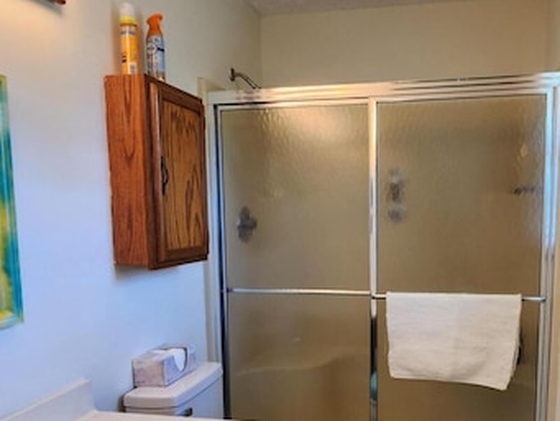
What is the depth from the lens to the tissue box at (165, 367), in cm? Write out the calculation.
Edges: (131, 365), (192, 365)
Actual size across the view ≈ 19.9 cm
Size in the image = 192 − 131 = 61 px
Focal length ≈ 560 px
Distance from the camera = focal length × actual size / size in the image = 560 × 19.9 / 61 = 182.7 cm
